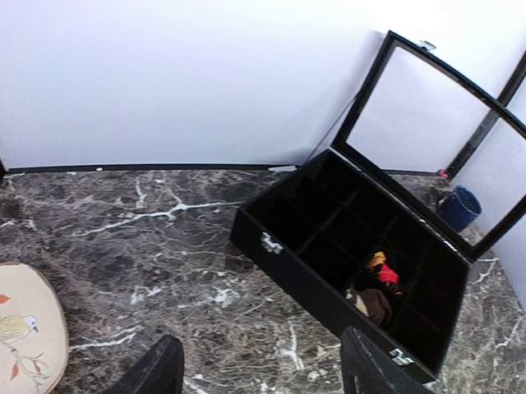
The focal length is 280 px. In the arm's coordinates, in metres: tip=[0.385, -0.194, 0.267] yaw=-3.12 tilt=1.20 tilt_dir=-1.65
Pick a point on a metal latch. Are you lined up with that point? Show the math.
Metal latch: pixel (271, 246)
Spot straight below the gripper: (205, 393)
Gap right in the picture ≈ 0.061 m
Gap up in the picture ≈ 0.171 m
Picture right, in the arm's axes = (cos(yaw), sin(yaw)) = (cos(-3.12), sin(-3.12)) = (-1.000, -0.022)
Picture up, in the arm's axes = (-sin(yaw), cos(yaw)) = (0.022, -1.000)
Move = gap right × picture right + gap up × picture up = 0.061 × (-1.000, -0.022) + 0.171 × (0.022, -1.000) = (-0.057, -0.172) m
Goal = tip + move = (0.385, -0.194) + (-0.057, -0.172) = (0.328, -0.366) m
Distance to move = √((-0.057)² + (-0.172)²) = 0.181 m
Lined up (within 0.02 m)? 0.181 ≥ 0.02, so no
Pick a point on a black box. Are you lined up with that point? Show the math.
Black box: pixel (313, 231)
Spot straight below the gripper: (205, 393)
Gap right in the picture ≈ 0.134 m
Gap up in the picture ≈ 0.223 m
Picture right, in the arm's axes = (cos(yaw), sin(yaw)) = (cos(-3.12), sin(-3.12)) = (-1.000, -0.022)
Picture up, in the arm's axes = (-sin(yaw), cos(yaw)) = (0.022, -1.000)
Move = gap right × picture right + gap up × picture up = 0.134 × (-1.000, -0.022) + 0.223 × (0.022, -1.000) = (-0.129, -0.226) m
Goal = tip + move = (0.385, -0.194) + (-0.129, -0.226) = (0.256, -0.420) m
Distance to move = √((-0.129)² + (-0.226)²) = 0.260 m
Lined up (within 0.02 m)? 0.260 ≥ 0.02, so no
